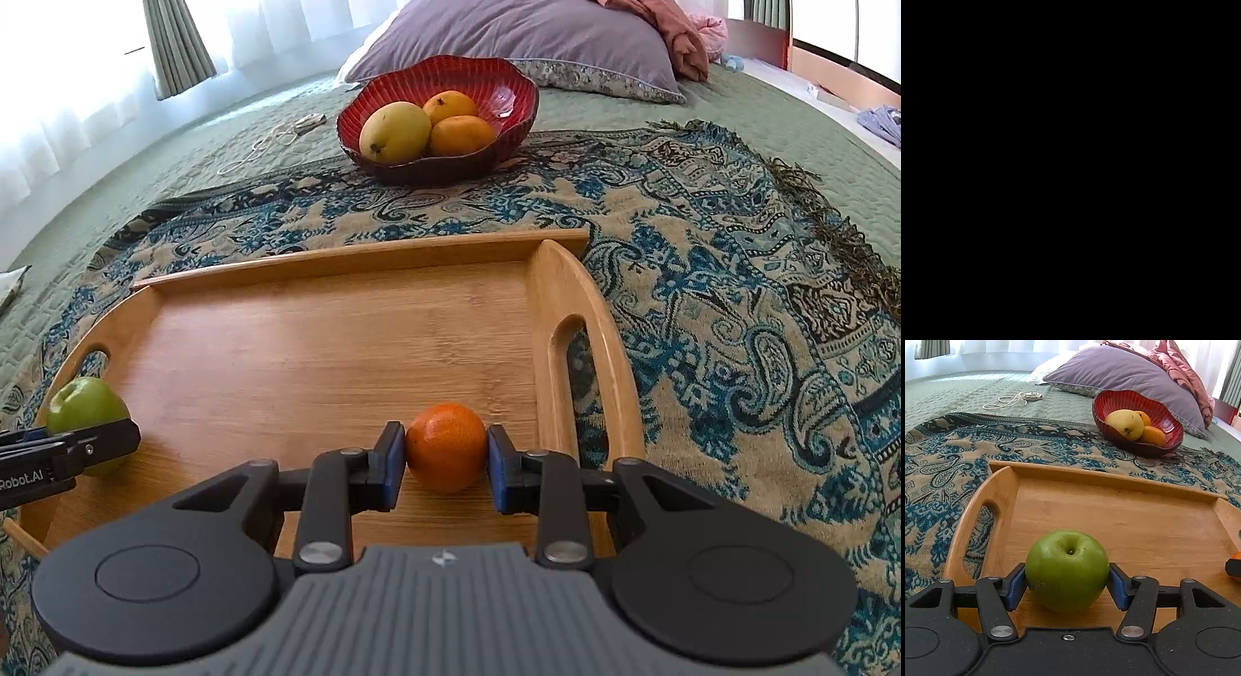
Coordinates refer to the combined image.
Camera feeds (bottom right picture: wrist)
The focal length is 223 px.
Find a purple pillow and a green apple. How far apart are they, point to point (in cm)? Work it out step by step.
Purple pillow: at (1122, 372), depth ≈ 71.5 cm
Green apple: at (1067, 570), depth ≈ 11.9 cm
Gap in the image plane ≈ 60.9 cm
Depth gap = 71.5 - 11.9 = 59.6 cm
Distance = √(gap in the image plane² + depth gap²) = √(60.9² + 59.6²) = 85.2 cm
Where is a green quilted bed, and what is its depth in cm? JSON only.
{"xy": [905, 412], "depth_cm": 48.8}
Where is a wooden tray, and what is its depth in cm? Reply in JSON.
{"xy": [1130, 521], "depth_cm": 24.6}
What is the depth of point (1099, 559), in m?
0.128
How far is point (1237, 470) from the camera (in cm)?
48.8
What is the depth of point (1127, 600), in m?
0.093
